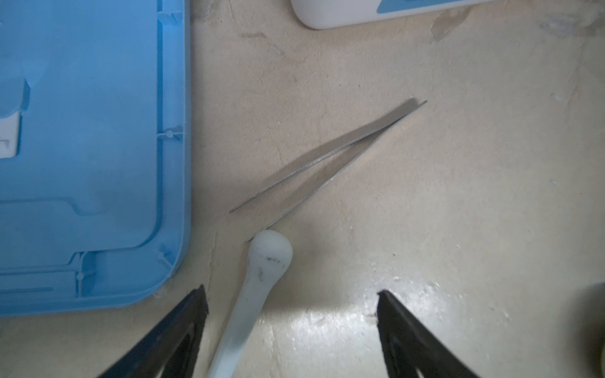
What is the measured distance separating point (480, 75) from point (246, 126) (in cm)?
16.1

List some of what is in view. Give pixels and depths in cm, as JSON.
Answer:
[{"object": "white pestle", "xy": [262, 272], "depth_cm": 11.3}]

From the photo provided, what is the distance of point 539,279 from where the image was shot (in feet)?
0.433

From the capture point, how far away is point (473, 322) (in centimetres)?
13.1

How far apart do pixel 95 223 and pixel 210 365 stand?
4.29 inches

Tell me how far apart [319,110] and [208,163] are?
80mm

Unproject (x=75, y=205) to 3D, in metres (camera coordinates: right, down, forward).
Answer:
(-0.135, 0.014, 0.133)

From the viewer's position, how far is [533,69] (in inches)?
5.59

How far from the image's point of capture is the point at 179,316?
0.250 feet

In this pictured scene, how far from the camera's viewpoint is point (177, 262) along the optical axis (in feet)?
0.387

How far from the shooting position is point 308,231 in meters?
0.136

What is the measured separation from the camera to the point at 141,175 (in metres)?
0.134

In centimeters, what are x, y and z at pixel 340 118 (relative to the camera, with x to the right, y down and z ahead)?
(3.3, -4.0, 14.1)

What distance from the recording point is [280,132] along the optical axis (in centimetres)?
14.1

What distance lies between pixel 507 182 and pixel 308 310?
0.149 m
